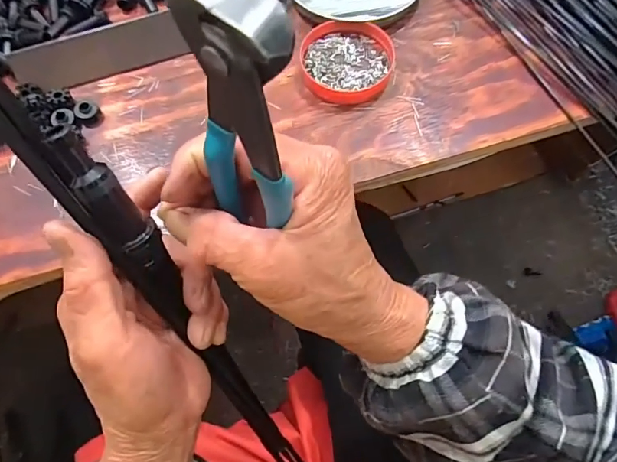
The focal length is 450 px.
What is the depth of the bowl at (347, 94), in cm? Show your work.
Edge pixels: (299, 60), (395, 60)
Real size: about 8.3 cm
Size in the image = 395 - 299 = 96 px
Depth = focal length * real size / size in the image = 450 * 8.3 / 96 = 38.9 cm
